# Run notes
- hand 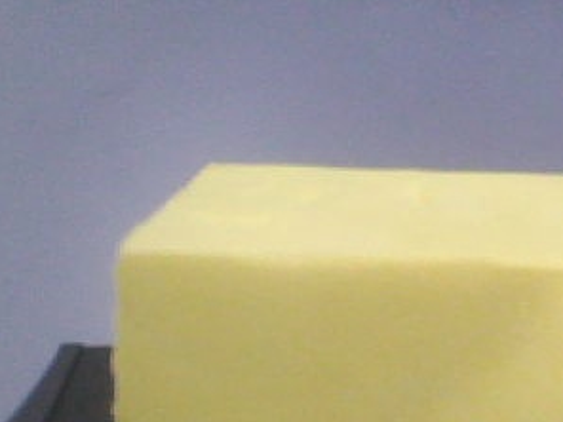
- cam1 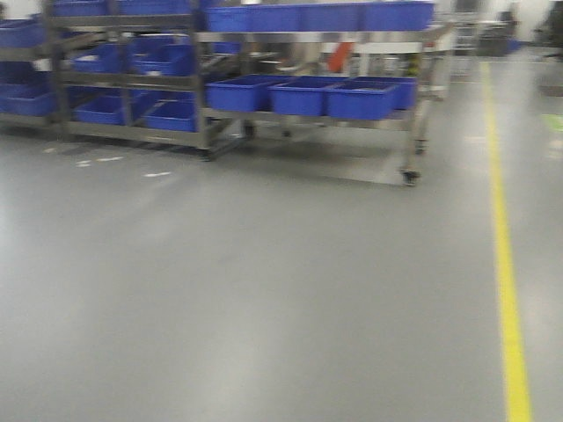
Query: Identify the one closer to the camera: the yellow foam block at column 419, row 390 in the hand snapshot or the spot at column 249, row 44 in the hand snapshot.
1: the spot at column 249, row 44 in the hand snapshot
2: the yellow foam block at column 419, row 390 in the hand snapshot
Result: 2: the yellow foam block at column 419, row 390 in the hand snapshot
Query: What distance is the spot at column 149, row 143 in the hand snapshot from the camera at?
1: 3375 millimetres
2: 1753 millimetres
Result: 2: 1753 millimetres
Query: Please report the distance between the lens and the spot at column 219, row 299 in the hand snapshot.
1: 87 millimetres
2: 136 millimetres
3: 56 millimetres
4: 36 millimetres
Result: 1: 87 millimetres
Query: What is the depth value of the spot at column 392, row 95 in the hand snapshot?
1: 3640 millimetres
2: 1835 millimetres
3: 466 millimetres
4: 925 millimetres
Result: 2: 1835 millimetres
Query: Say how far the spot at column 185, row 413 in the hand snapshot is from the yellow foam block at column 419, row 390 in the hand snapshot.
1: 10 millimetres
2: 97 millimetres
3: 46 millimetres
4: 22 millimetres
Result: 4: 22 millimetres
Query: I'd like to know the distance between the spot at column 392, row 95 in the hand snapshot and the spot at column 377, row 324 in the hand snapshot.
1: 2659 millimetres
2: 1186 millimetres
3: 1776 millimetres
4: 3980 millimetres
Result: 3: 1776 millimetres
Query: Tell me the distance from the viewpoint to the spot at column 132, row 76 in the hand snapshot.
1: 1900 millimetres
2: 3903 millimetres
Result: 1: 1900 millimetres
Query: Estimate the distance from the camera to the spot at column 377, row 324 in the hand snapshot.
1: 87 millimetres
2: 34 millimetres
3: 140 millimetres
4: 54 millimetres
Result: 1: 87 millimetres
